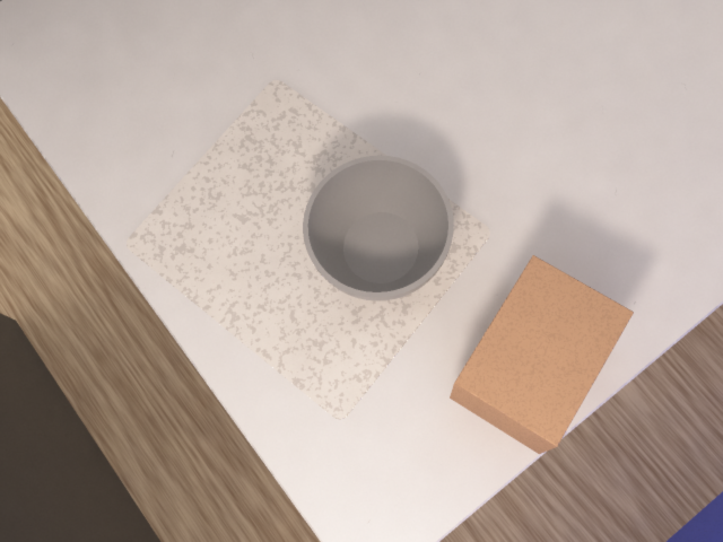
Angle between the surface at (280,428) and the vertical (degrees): 90 deg
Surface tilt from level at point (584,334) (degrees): 0 deg
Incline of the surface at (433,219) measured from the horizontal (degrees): 65 deg
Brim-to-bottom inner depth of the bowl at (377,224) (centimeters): 6.5 cm
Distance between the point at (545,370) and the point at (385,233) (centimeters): 22.1 cm
